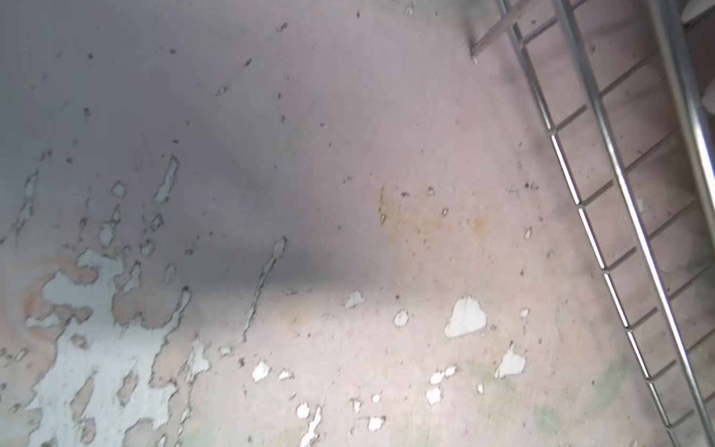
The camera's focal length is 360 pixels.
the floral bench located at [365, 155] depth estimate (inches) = 5.9
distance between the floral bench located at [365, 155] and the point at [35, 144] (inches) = 4.4
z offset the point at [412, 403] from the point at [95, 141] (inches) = 1.1
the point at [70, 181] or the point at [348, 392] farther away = point at [348, 392]
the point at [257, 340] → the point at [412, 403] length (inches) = 3.0
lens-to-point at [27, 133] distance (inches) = 5.0
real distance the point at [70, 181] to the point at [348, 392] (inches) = 5.1
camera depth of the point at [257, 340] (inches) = 5.6
